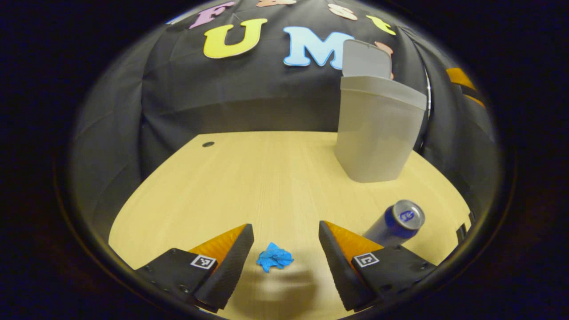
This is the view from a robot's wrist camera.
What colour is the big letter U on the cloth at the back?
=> Yellow
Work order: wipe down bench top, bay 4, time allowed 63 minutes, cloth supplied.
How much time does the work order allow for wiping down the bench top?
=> The work order allows 63 minutes.
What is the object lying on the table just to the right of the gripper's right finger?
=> It is a drink can.
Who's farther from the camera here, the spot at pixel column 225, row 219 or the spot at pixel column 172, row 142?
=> spot at pixel column 172, row 142
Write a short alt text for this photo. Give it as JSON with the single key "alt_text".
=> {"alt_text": "Fisheye view of a gripper over a light wooden table with a bin, a can and a small crumpled item, in front of a dark cloth with large letters on it"}
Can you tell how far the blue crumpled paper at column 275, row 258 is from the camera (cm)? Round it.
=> 16
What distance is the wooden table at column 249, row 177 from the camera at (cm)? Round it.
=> 37
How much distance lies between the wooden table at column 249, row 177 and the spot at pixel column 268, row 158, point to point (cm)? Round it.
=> 12
